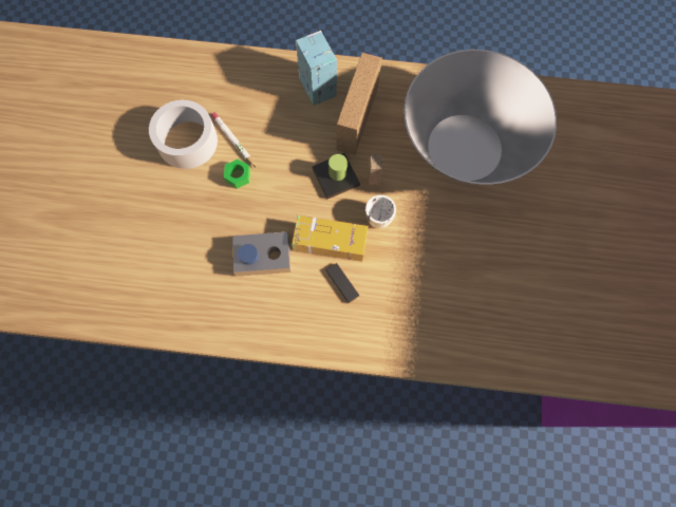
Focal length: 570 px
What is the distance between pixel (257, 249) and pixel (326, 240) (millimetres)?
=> 108 mm
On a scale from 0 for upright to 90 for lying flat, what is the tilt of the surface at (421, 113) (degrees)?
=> 26°
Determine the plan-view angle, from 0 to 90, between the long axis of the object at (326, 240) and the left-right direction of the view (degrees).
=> 9°
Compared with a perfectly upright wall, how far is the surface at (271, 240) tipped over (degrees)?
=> 90°
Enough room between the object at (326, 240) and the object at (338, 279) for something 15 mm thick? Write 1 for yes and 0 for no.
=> 0
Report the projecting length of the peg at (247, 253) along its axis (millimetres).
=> 13 mm
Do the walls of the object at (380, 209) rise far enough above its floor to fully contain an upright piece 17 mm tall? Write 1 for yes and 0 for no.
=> 1
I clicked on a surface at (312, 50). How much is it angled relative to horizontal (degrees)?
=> 0°
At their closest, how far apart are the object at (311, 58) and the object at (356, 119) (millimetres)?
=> 30 mm
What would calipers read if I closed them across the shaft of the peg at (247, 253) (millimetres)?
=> 29 mm
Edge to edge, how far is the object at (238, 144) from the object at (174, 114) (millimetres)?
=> 8 mm
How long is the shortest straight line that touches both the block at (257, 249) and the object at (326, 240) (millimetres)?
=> 6 mm
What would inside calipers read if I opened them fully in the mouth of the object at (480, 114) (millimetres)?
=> 221 mm
